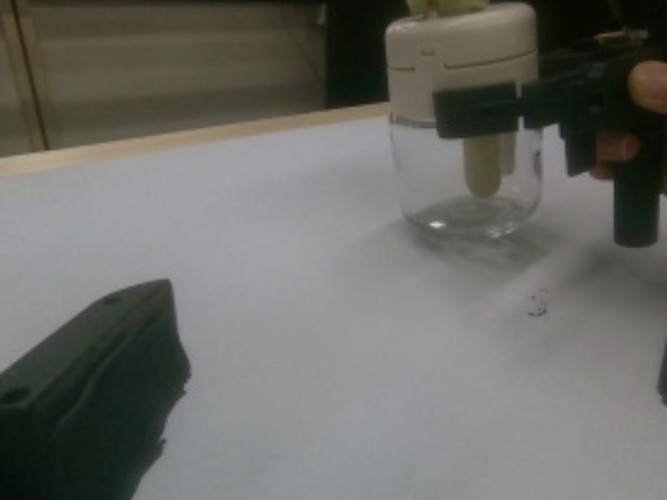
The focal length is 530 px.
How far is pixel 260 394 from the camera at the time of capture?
0.676 feet

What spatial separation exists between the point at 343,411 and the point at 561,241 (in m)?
0.21

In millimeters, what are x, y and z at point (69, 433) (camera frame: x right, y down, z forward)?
(-31, 21, 62)

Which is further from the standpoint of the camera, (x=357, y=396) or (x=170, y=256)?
(x=170, y=256)

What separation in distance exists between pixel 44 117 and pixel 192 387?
4.574ft

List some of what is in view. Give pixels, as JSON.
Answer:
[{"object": "glass jar", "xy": [466, 185]}]

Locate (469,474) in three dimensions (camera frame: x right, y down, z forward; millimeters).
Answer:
(47, 78, 177)

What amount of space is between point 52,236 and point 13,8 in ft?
4.00

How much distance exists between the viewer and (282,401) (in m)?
0.20

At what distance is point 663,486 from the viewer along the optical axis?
175mm

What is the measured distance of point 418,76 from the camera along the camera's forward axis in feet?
0.85

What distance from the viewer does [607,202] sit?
1.297 ft

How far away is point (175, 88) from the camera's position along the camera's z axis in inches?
60.79

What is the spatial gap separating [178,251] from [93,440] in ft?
0.77

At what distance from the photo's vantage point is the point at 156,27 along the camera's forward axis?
56.95 inches

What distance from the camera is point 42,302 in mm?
250

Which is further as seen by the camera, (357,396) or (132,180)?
(132,180)

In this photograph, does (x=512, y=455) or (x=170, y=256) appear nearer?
(x=512, y=455)
